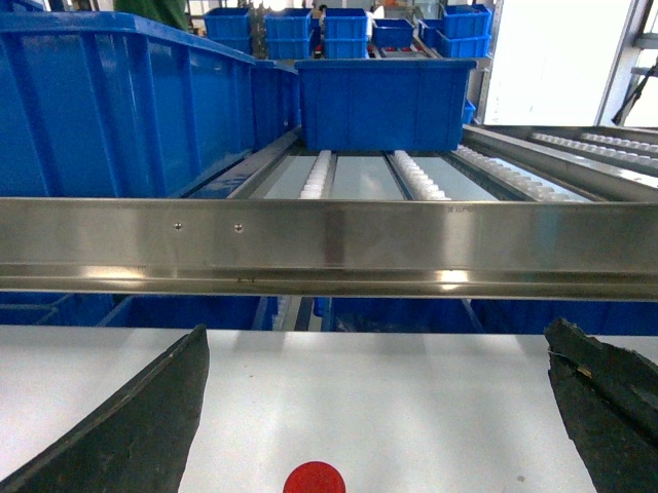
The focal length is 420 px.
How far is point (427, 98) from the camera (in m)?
0.815
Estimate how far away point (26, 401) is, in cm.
39.5
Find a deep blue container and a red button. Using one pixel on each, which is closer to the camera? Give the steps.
Deep blue container: pixel (345, 115), depth ≈ 83.4 cm
Red button: pixel (314, 477), depth ≈ 25.6 cm
Compare the depths: 25.6 < 83.4
Closer: red button
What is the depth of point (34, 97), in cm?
35.0
